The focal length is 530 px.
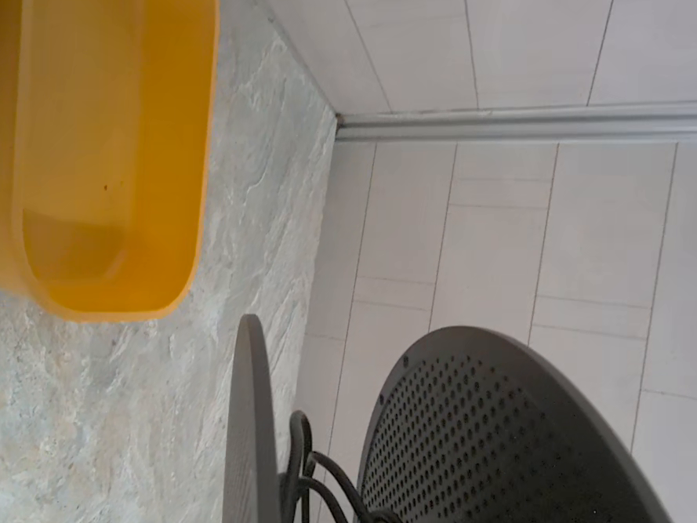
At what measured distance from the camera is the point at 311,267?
79.0 centimetres

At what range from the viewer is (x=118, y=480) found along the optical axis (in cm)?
40.5

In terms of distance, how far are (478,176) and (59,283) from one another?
0.65 metres

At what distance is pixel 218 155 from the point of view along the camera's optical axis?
0.52m

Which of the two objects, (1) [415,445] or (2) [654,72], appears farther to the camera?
(2) [654,72]

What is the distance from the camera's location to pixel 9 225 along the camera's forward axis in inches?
9.16

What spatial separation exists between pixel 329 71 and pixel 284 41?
12.9cm

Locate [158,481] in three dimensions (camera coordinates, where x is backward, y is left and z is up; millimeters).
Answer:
(-461, 182, -197)

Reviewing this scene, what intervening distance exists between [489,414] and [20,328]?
0.983ft

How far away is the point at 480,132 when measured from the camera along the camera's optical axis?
0.83 meters

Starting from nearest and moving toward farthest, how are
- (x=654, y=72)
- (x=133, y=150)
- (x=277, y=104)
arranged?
(x=133, y=150) → (x=277, y=104) → (x=654, y=72)

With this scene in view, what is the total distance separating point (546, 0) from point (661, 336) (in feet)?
1.35

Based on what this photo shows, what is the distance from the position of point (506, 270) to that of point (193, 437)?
0.50 m

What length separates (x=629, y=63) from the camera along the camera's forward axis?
0.69 m

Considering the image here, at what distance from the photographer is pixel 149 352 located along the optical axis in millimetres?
434

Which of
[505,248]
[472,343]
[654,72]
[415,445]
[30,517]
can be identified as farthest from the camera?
[505,248]

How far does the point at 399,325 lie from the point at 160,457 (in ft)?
1.49

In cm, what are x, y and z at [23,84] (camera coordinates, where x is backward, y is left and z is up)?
(-23.5, 15.5, 7.9)

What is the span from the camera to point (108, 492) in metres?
0.39

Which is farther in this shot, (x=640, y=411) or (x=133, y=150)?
(x=640, y=411)

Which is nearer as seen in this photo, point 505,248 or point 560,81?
point 560,81

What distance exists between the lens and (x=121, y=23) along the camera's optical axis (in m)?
0.38

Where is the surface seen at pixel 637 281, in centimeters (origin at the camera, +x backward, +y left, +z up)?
(-76.1, -36.0, -3.2)
